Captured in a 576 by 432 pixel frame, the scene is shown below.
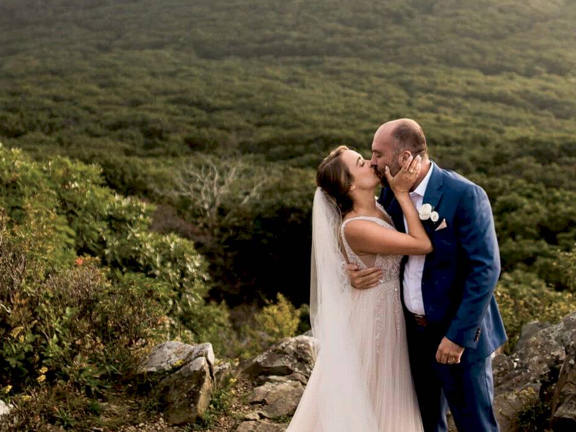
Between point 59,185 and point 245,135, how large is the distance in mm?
28975

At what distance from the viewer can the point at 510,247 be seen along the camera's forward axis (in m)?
17.0

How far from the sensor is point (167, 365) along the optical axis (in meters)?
6.22

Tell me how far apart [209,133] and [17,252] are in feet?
106

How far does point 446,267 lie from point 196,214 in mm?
17319

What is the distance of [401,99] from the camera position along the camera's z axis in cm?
5488

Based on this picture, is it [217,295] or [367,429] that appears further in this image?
[217,295]

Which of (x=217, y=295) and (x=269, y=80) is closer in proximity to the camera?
(x=217, y=295)

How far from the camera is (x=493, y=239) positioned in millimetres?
4099

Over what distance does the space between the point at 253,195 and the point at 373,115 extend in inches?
1036

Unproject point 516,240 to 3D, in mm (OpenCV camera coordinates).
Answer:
(5223, 538, 17358)

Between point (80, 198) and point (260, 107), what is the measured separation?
37.5m

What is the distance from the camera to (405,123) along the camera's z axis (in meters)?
3.98

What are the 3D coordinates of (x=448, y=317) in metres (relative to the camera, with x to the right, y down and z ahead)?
(0.88, 0.54, 4.22)

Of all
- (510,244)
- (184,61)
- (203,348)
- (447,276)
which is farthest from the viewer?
(184,61)

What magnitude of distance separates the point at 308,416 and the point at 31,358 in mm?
2343

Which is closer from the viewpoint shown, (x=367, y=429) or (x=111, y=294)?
(x=367, y=429)

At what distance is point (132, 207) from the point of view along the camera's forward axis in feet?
36.4

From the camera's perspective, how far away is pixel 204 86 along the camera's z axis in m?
53.6

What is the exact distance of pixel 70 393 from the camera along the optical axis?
5785mm

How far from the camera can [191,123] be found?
42.3 meters

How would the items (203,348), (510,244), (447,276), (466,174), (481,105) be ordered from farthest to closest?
1. (481,105)
2. (466,174)
3. (510,244)
4. (203,348)
5. (447,276)

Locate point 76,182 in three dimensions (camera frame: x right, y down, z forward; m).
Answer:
(-2.78, -0.48, 10.55)
